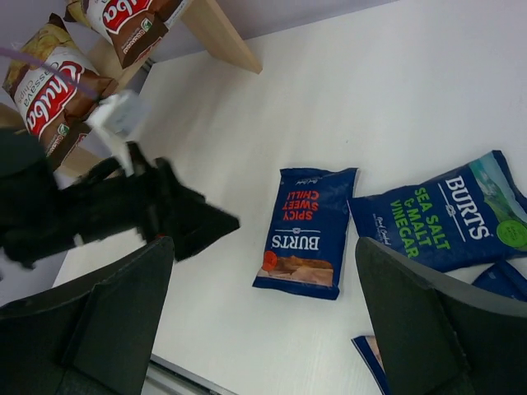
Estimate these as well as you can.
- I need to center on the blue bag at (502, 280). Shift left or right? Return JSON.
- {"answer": "right"}
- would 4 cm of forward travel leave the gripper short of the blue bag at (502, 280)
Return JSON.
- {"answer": true}
